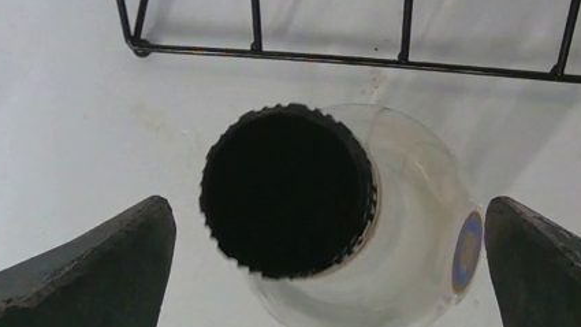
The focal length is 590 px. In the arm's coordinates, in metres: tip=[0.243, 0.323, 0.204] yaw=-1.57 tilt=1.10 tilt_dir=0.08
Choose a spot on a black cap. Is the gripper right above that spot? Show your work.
Black cap: at (289, 188)
Where the gripper would land: (326, 211)
Gap right in the picture ≈ 0.004 m
Gap up in the picture ≈ -0.001 m
Picture right, in the arm's axes = (cos(yaw), sin(yaw)) = (cos(-1.57), sin(-1.57)) = (0.001, -1.000)
Picture up, in the arm's axes = (-sin(yaw), cos(yaw)) = (1.000, 0.001)
Move = gap right × picture right + gap up × picture up = 0.004 × (0.001, -1.000) + (-0.001) × (1.000, 0.001) = (-0.001, -0.004) m
New position = tip + move = (0.243, 0.323) + (-0.001, -0.004) = (0.242, 0.319) m
Distance to move = √((-0.001)² + (-0.004)²) = 0.004 m
Lined up (within 0.02 m)? 0.004 < 0.02, so yes
